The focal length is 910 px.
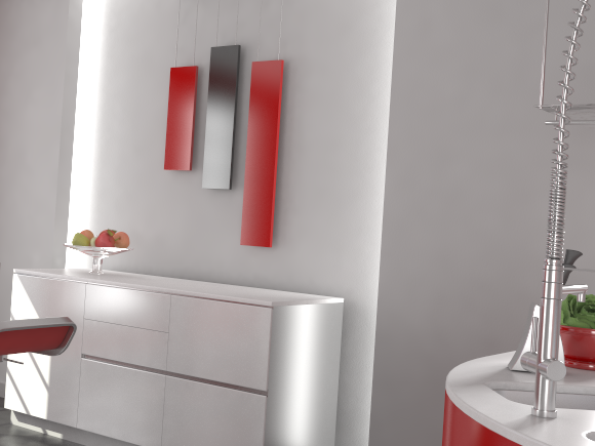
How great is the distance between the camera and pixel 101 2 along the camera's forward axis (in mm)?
5722

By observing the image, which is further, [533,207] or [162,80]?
[162,80]

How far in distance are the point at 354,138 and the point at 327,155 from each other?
176 mm

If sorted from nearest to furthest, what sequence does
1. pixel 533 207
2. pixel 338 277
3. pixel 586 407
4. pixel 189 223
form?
pixel 586 407, pixel 533 207, pixel 338 277, pixel 189 223

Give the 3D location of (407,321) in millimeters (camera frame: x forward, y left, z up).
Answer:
(4184, -501, -449)

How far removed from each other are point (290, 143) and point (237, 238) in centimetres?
62

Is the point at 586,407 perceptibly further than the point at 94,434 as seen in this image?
No

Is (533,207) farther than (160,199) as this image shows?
No

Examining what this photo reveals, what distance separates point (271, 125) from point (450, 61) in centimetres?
113

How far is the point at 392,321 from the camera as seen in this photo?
13.9ft

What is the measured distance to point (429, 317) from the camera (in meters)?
4.12

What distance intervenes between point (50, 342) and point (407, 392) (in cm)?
174

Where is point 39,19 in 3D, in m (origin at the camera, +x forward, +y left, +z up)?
(5.74, 1.65, 1.30)

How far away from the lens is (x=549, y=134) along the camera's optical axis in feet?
12.6

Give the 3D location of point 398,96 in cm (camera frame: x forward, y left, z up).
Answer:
(425, -47, 59)

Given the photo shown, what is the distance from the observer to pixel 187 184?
207 inches

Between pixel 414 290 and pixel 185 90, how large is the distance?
190 centimetres

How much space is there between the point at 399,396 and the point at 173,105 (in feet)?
7.11

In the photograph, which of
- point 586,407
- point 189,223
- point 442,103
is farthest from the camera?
point 189,223

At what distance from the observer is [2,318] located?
19.1ft

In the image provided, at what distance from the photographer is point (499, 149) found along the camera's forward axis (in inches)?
156

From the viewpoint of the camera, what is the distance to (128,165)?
5.53 meters

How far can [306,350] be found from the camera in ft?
14.1
